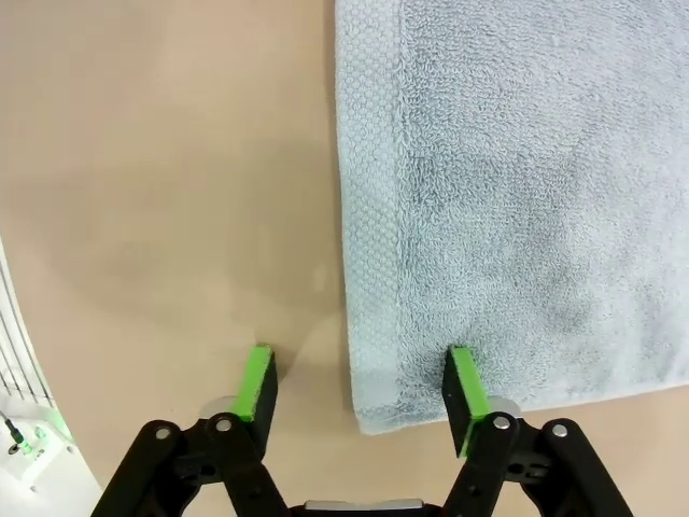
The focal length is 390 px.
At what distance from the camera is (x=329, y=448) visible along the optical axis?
0.547 feet

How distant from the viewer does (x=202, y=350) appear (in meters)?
0.149

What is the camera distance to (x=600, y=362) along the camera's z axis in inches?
5.85

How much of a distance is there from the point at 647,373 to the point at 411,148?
16.5 cm

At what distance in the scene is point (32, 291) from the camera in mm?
142

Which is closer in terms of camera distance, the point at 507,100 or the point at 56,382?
the point at 507,100

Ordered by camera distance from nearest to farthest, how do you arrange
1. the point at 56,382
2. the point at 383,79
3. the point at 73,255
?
the point at 383,79 < the point at 73,255 < the point at 56,382

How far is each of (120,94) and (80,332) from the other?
10.7 cm

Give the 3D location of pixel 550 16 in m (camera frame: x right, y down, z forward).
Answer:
(0.069, -0.085, 0.100)

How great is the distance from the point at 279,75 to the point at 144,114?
5.0 centimetres

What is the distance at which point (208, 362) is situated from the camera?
0.496 feet

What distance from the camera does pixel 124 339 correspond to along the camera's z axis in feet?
0.488

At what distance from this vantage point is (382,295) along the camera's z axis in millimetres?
138

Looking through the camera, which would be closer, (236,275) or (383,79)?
(383,79)

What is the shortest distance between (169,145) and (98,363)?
11.0cm

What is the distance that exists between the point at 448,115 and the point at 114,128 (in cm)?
11.6

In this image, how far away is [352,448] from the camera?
16.7 centimetres

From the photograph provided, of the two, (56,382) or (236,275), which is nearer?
(236,275)

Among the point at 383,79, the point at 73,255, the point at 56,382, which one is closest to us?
the point at 383,79

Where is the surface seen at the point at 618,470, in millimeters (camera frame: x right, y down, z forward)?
(174, 130, 181)

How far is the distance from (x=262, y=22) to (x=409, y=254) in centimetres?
9.2

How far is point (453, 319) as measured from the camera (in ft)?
0.461

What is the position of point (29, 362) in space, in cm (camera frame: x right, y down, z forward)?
(-36.4, 10.9, 33.0)
